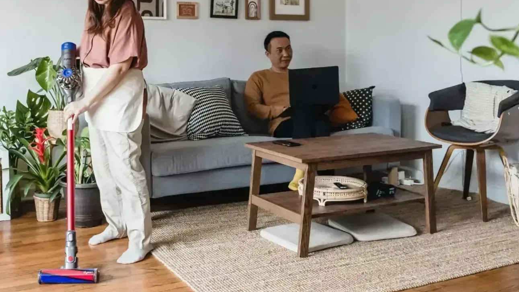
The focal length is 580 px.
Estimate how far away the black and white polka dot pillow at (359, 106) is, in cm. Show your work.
Opposite edges: (356, 89), (356, 128)
True span ~ 27.6 cm
Span in the image = 128 - 89 = 39 px
Distance from the camera = focal length * true span / span in the image = 580 * 27.6 / 39 = 410.5 cm
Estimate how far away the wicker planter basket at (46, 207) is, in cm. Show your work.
Opposite edges: (42, 194), (42, 222)
True span ~ 15.3 cm
Span in the image = 222 - 194 = 28 px
Distance from the camera = focal length * true span / span in the image = 580 * 15.3 / 28 = 316.9 cm
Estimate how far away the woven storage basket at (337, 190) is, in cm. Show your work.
Opposite edges: (298, 191), (367, 191)
True span ~ 32.3 cm
Span in the image = 367 - 298 = 69 px
Distance from the camera = focal length * true span / span in the image = 580 * 32.3 / 69 = 271.5 cm
